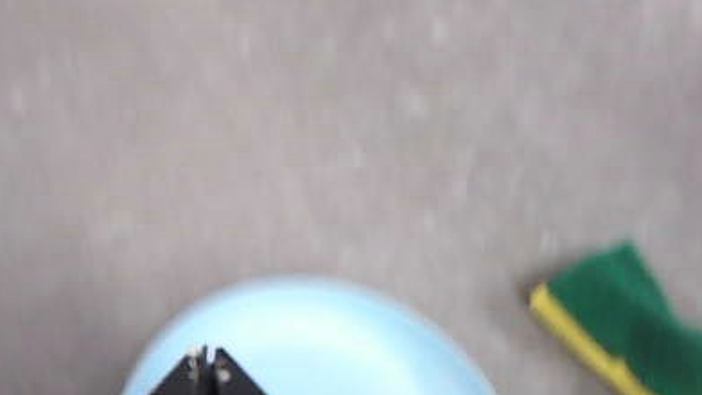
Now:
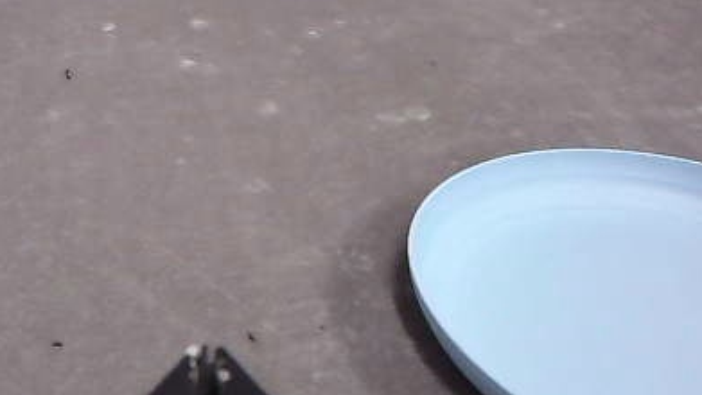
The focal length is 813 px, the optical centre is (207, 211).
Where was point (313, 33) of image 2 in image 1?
[18, 100]
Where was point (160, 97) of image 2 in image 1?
out of view
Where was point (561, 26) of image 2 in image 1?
[247, 46]
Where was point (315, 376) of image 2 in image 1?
out of view
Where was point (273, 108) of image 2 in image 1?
out of view
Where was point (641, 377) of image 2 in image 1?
out of view
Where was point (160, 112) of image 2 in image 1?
out of view
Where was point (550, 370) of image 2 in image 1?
out of view
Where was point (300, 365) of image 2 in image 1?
out of view
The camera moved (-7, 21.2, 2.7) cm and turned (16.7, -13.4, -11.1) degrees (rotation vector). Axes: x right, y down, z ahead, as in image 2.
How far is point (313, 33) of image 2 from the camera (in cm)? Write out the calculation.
Same point in image 1: (18, 100)
Lens distortion: small
Without the rotation = (18, 100) rotated by (-16.7, 13.4, 11.1) degrees = (213, 323)
Disparity in y = 323 − 33 = 290 px
Pixels from centre = 323 − 211 = 112 px
Depth = (focal length × move down − pixels from centre × move ahead) / disparity = (813 × 21.2 − 112 × 2.7) / 290 = (17235.6 − 302.4) / 290 = 16933.2 / 290 = 58.4 cm
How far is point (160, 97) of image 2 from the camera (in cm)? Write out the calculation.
Same point in image 1: out of view, so can't triangulate
Depth by eye ≈ 48.5 cm
